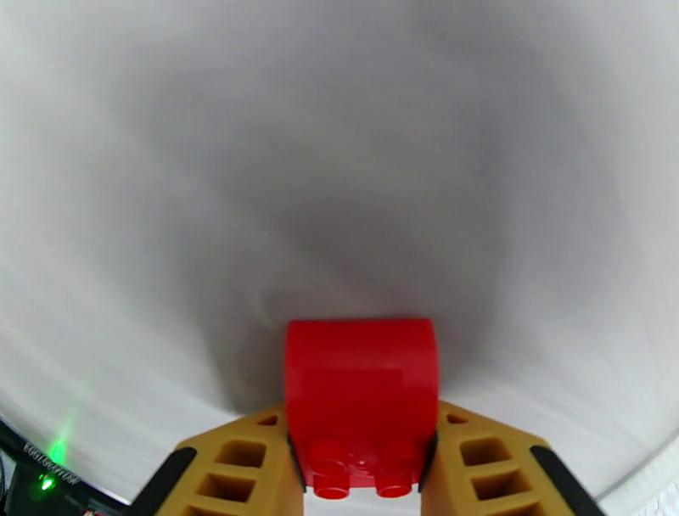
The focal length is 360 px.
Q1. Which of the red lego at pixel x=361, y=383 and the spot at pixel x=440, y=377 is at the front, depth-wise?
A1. the red lego at pixel x=361, y=383

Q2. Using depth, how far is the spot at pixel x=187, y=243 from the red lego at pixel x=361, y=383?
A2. approximately 4.5 centimetres

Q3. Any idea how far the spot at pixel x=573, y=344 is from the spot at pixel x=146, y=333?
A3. approximately 12.7 centimetres

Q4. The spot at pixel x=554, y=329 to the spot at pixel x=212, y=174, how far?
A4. approximately 9.9 centimetres

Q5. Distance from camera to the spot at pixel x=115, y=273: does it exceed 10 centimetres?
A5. nope

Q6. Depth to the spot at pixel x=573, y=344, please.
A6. approximately 9.6 centimetres

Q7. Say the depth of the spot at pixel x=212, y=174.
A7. approximately 6.2 centimetres

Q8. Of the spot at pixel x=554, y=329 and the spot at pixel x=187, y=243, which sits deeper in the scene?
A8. the spot at pixel x=554, y=329

